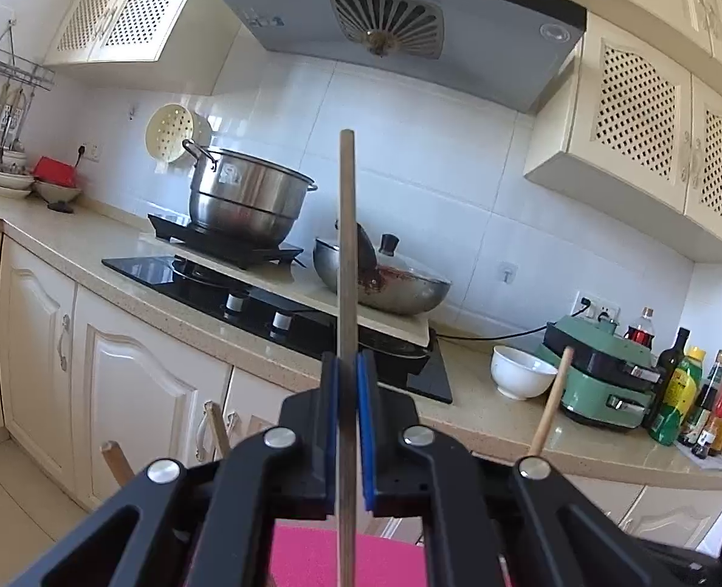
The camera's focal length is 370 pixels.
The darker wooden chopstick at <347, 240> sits 5.2 inches from the camera.
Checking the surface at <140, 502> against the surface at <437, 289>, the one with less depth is the surface at <140, 502>.
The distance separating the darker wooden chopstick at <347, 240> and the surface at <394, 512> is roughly 3.6 inches.
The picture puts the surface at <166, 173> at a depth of 46.5 inches.
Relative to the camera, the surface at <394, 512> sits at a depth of 2.8 inches.
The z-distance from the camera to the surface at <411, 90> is 40.4 inches.
